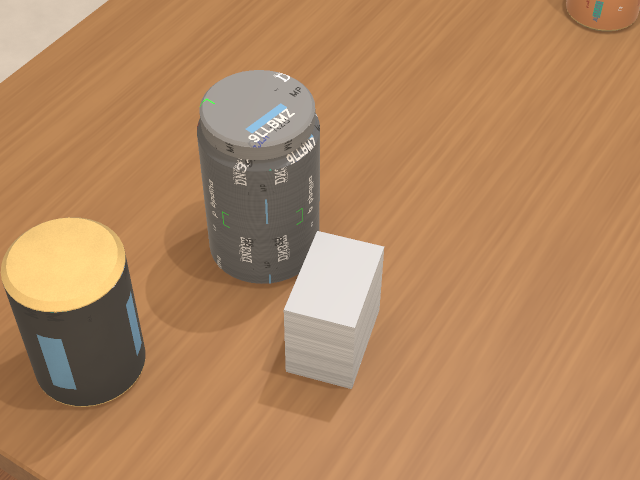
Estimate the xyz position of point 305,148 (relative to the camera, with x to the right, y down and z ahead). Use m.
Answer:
(-0.009, -0.059, 0.675)

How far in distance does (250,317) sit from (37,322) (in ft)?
0.550

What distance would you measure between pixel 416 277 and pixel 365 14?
316 millimetres

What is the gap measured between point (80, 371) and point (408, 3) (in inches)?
19.83

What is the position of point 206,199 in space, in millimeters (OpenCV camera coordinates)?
(-78, -28, 718)

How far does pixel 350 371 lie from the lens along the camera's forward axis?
0.682 meters

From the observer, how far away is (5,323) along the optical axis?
0.732m

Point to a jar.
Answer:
[260,174]

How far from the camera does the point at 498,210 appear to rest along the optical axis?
80.5 centimetres

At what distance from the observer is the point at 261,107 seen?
0.675 metres

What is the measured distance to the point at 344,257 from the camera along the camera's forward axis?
2.243 feet

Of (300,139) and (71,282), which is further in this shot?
(300,139)

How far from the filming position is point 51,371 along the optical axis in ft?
2.153

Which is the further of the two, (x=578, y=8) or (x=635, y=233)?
(x=578, y=8)

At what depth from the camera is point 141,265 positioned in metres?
0.767

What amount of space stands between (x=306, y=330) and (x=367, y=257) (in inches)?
2.52

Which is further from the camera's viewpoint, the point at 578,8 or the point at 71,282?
the point at 578,8

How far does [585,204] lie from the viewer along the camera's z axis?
0.810m
